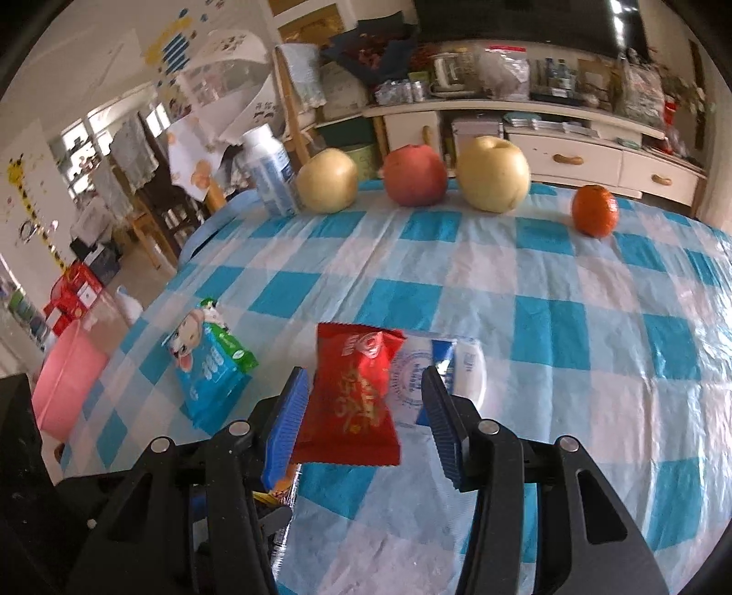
closer to camera: the red wrapper at (352, 397) or the tablecloth at (572, 329)?
Closer: the red wrapper
From the camera, how far is pixel (600, 307), in cm? Round it.
Roughly 15 cm from the viewpoint.
What is the distance between the camera and pixel (545, 107), in cm? Round it.
I'd say 76 cm.
Give me the direct distance from pixel (576, 361) to the red wrapper at (352, 397). (in cm) Round it.
Best guess: 14 cm.
Determine whether pixel (603, 270) or pixel (239, 169) is closer to the camera.
The nearer one is pixel (603, 270).
What's the distance to pixel (576, 361) from the camera position, in cm? Round it.
Depth: 14 cm.
How far away from the viewer does pixel (250, 260) sit, in cm? Round it.
The camera is 31 cm from pixel (250, 260).
What's the distance to pixel (514, 337) from the camera position, in cm? Round it.
Its depth is about 16 cm.
